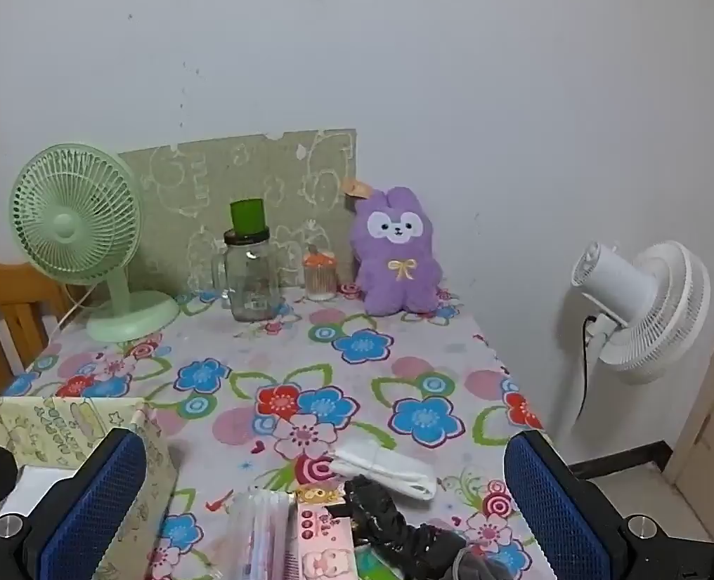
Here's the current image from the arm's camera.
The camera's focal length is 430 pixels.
[request] Is the spot at (x=148, y=274) or the spot at (x=209, y=335) the nearer one?
[reply] The spot at (x=209, y=335), by the look of it.
[request] How far from the camera would you say the spot at (x=31, y=259) is?
[reply] Maybe 51.6 cm.
[request] Does the spot at (x=387, y=222) appear deeper in the image than the spot at (x=605, y=224)? True or false?
[reply] false
[request] Let me know the depth of the spot at (x=310, y=38).
[reply] I'd estimate 63.8 cm.
[request] Estimate depth: the spot at (x=60, y=189).
[reply] The camera is 47.3 cm from the spot at (x=60, y=189).
[request] how far the spot at (x=60, y=189) from the spot at (x=310, y=38)
[reply] Around 46.2 cm.
